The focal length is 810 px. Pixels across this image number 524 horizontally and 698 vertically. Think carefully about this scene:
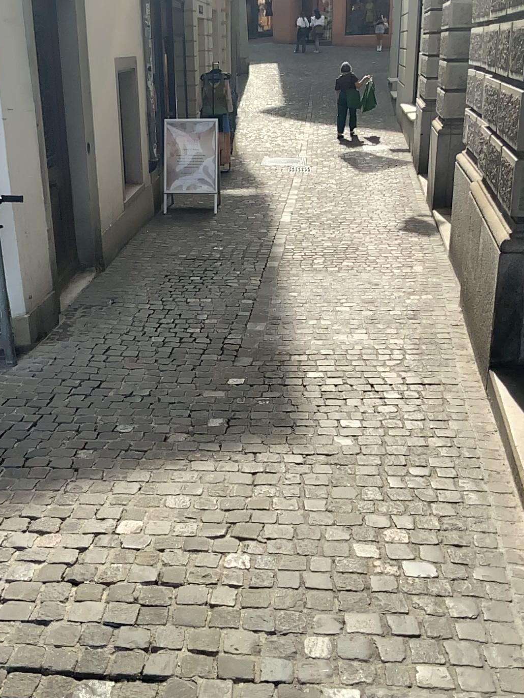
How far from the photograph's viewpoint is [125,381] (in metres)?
4.42

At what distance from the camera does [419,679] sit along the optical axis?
223cm

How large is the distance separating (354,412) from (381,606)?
5.21 ft

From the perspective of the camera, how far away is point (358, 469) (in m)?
3.45

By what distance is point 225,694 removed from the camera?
216cm

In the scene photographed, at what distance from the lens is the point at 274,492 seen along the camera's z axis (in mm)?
3251

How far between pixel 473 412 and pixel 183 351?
5.77 ft

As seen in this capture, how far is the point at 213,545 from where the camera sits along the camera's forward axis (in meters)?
2.85

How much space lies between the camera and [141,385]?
4.37m

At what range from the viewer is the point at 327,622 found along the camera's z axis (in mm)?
2456

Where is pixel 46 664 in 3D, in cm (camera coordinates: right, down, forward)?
(-60, 87, 225)

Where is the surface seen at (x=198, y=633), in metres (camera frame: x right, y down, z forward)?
(-0.19, 0.83, 2.39)

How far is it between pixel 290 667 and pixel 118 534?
91 centimetres

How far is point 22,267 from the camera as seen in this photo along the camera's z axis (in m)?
4.86

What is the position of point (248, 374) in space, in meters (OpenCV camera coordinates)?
(-0.08, 0.14, 4.53)
